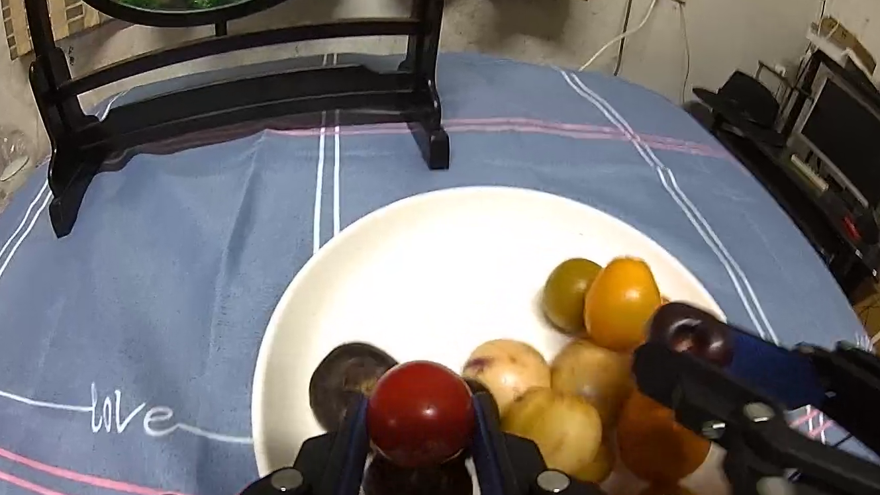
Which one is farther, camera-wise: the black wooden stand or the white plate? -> the black wooden stand
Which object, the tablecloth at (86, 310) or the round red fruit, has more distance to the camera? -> the tablecloth
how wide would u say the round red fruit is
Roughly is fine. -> 29 mm
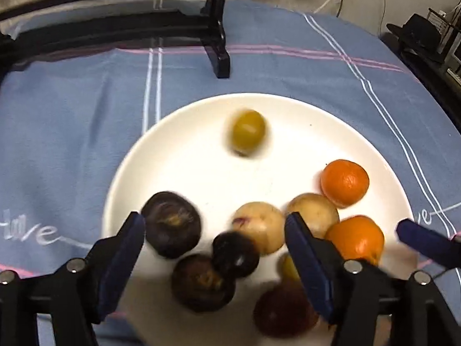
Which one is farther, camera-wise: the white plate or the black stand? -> the black stand
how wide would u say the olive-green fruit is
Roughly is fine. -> 31 mm
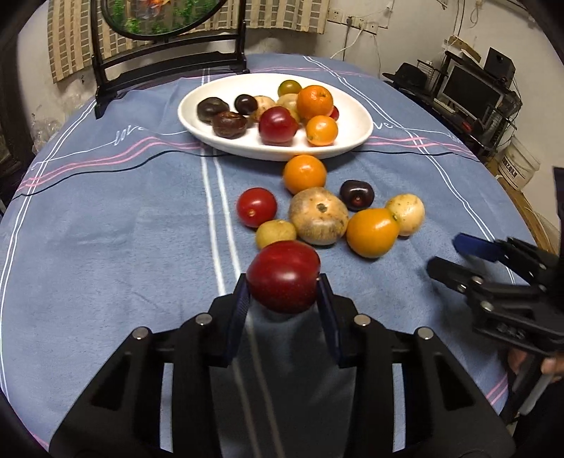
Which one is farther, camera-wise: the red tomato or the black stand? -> the black stand
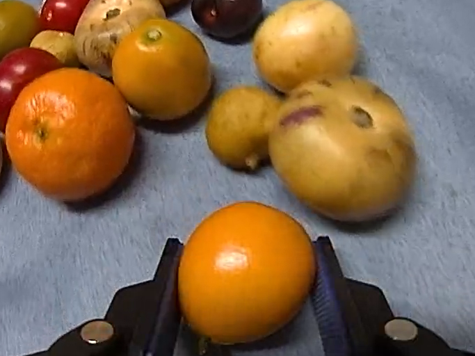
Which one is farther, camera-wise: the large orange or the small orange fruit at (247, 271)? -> the large orange
